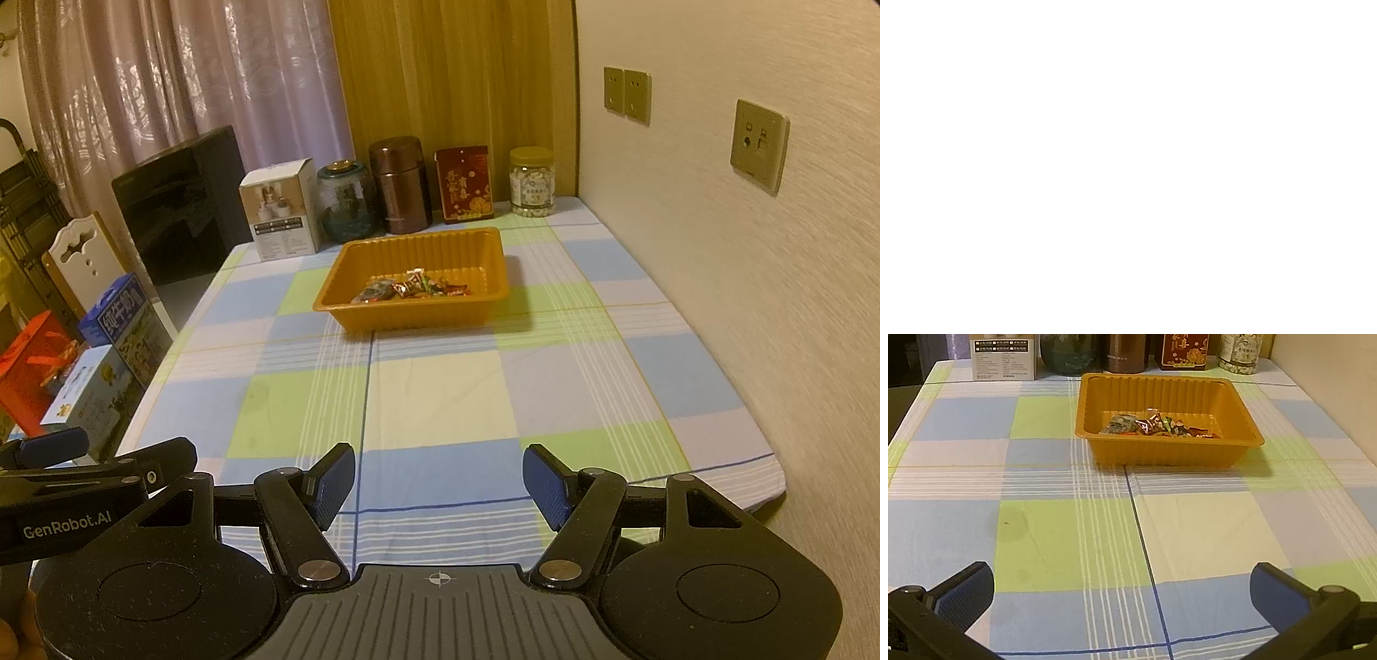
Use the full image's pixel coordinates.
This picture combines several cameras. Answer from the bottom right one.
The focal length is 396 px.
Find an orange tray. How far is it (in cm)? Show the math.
Pixel: (1170, 453)
Edges: (1075, 420), (1255, 424)
Span in the image = √((1255 - 1075)² + (424 - 420)²) = 180 px
Physical span ≈ 27.3 cm
Distance = focal length · physical span / span in the image = 396 · 27.3 / 180 = 60.1 cm
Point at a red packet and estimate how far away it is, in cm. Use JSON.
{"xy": [1186, 335], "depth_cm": 81.8}
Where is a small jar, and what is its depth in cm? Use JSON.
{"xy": [1242, 342], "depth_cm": 84.0}
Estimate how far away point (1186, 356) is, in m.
0.85
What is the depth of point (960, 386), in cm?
74.7
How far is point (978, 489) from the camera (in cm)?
51.5
